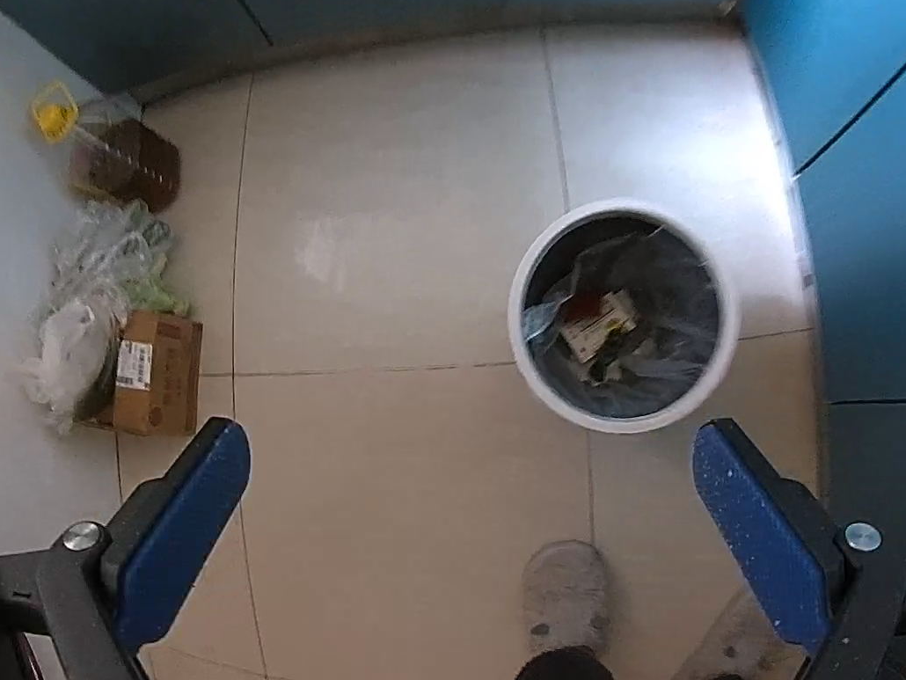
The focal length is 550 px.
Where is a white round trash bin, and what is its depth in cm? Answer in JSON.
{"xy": [726, 320], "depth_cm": 51.1}
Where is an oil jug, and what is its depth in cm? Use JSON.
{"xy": [120, 164], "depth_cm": 78.0}
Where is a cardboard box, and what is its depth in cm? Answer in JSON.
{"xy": [159, 384], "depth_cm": 72.3}
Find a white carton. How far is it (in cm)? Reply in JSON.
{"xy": [596, 327], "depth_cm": 70.8}
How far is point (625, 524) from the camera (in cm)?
71.1
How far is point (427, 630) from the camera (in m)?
0.702
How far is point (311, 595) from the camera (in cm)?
73.1
